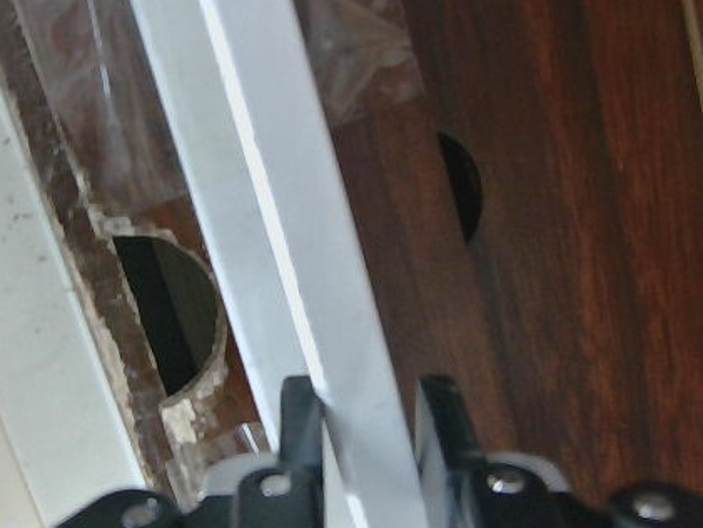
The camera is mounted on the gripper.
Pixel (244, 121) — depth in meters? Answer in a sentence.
The depth is 0.128m.

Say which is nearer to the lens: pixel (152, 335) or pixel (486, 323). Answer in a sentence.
Pixel (152, 335) is nearer the lens.

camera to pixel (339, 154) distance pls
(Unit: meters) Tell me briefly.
About 0.206m.

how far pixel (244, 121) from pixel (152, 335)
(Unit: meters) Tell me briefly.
About 0.089m, straight-line.

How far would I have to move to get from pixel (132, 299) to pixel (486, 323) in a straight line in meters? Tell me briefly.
Looks like 0.100m.

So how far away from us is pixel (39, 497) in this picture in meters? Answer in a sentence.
I'd say 0.203m.

